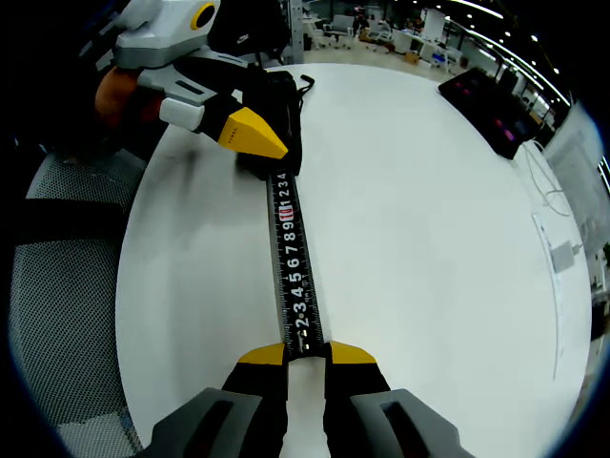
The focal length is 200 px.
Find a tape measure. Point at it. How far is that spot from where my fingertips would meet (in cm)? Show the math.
Where the fingertips would meet: at (312, 336), depth ≈ 12.5 cm
Tape measure: at (295, 288), depth ≈ 11.9 cm
Forward = object depth - fingertip depth = 11.9 - 12.5 = -0.6 cm
Right of the fingertips ≈ -1.1 cm
Down from the fingertips ≈ -3.5 cm
Total distance = sqrt(forward^2 + right^2 + down^2) = sqrt((-0.6)^2 + (-1.1)^2 + (-3.5)^2) = 3.7 cm
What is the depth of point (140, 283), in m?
0.15
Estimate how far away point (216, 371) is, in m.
0.12
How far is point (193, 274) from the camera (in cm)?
15.0
